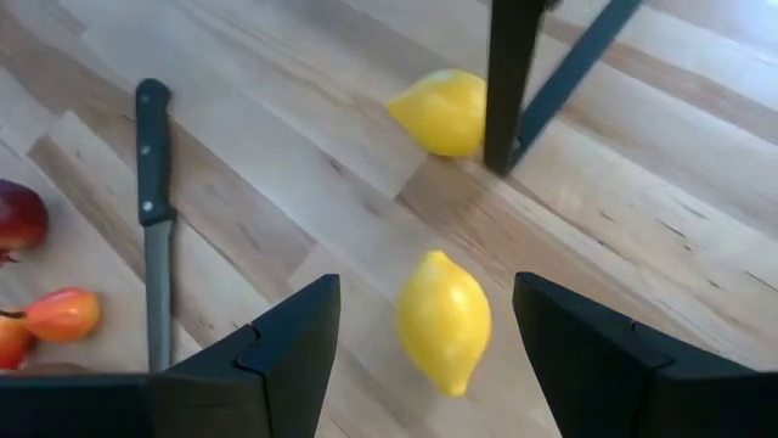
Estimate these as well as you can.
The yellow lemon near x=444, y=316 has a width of 0.045 m.
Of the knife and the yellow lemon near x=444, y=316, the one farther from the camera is the knife.
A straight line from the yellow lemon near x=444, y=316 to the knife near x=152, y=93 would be 0.246 m long.
